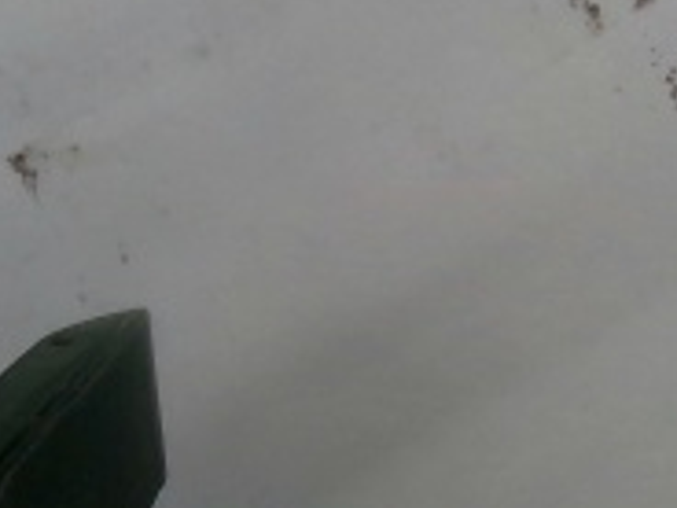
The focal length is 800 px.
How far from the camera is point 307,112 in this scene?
16.3 cm

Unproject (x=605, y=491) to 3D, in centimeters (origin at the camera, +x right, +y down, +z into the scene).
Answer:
(5.6, 4.9, 16.0)

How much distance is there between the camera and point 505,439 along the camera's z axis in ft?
0.524

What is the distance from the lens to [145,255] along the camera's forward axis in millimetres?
158

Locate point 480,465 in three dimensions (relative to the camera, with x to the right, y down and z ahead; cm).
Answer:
(2.9, 4.3, 15.9)

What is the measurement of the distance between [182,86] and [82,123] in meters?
0.020

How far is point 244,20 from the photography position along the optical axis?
163 millimetres

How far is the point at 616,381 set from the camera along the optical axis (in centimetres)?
16.2

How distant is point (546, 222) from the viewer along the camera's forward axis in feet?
0.537

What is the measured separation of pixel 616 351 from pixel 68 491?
120 mm

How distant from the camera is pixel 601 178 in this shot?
0.542ft

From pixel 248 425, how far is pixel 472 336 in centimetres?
4.8

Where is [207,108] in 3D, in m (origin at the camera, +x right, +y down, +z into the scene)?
(-0.025, -0.028, 0.161)

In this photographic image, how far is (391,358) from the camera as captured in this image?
0.524ft

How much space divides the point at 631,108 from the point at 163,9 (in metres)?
0.098

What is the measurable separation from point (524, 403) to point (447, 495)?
24 millimetres

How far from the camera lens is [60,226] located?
15.8cm

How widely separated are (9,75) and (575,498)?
0.460 ft
